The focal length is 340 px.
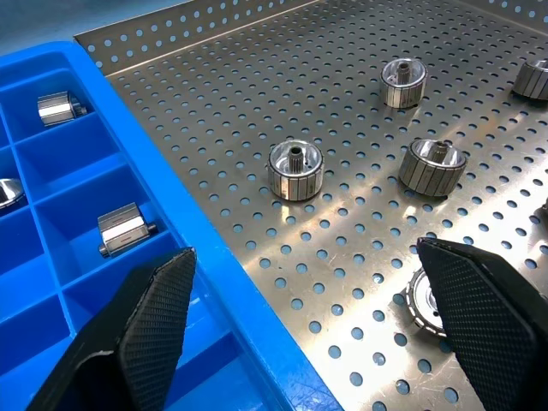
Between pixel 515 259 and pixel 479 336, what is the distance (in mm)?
177

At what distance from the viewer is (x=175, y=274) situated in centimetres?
8.7

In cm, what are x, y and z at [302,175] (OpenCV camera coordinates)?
(1.9, -2.1, 23.3)

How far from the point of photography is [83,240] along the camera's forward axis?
0.20 meters

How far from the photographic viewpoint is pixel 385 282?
20.1cm

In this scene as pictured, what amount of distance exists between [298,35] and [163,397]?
1.353 feet

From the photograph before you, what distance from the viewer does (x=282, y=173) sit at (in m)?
0.24

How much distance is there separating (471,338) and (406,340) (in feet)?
0.37

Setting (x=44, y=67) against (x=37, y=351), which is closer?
(x=37, y=351)

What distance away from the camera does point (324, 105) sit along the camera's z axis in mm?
322

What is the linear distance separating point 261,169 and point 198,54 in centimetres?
19.3

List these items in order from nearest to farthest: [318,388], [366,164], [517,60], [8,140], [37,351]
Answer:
1. [318,388]
2. [37,351]
3. [8,140]
4. [366,164]
5. [517,60]

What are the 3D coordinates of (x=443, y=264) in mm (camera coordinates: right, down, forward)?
(46, 16, 91)

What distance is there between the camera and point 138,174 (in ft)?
0.51

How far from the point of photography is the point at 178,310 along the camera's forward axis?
0.290ft

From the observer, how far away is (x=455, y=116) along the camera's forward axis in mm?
301

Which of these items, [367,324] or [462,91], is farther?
[462,91]

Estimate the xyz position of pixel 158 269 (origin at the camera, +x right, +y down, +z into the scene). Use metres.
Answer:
(-0.027, 0.015, 0.079)

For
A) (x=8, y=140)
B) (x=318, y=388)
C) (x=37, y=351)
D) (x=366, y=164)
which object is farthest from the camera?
(x=366, y=164)

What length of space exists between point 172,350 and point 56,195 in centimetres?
13.5

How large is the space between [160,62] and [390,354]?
36.9cm

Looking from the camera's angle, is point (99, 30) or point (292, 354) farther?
point (99, 30)

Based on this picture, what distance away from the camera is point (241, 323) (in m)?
0.11
